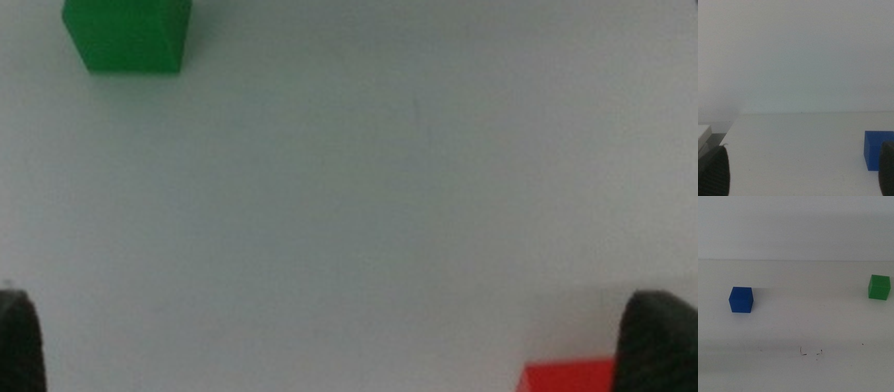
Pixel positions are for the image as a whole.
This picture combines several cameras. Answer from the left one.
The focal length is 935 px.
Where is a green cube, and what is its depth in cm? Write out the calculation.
Location: (127, 4)
Endpoints: (62, 7), (192, 7)
Size in the image = 192 - 62 = 130 px
Physical size ≈ 7.1 cm
Distance from the camera = focal length · physical size / size in the image = 935 · 7.1 / 130 = 51.1 cm
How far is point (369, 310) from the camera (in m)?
0.418
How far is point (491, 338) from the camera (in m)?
0.406
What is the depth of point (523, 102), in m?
0.469
